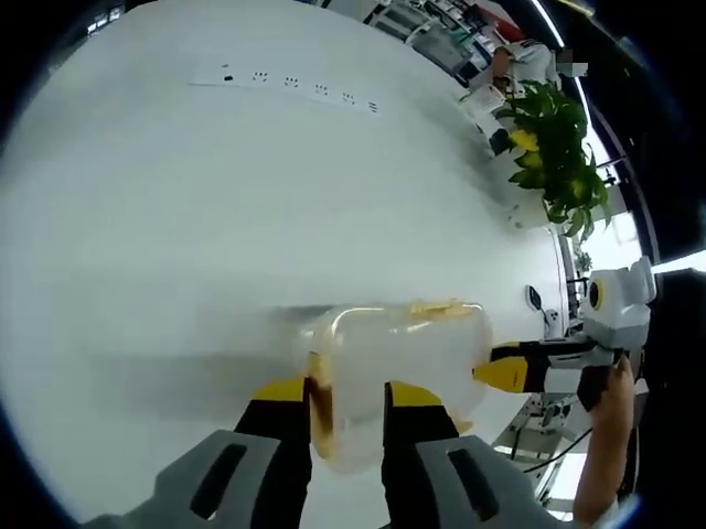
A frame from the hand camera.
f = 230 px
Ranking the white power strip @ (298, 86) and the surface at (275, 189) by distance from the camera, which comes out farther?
the white power strip @ (298, 86)

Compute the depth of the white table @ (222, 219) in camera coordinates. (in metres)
approx. 0.160 metres

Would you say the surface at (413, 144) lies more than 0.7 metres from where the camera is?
nope

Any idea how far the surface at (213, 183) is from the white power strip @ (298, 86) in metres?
approx. 0.184 metres

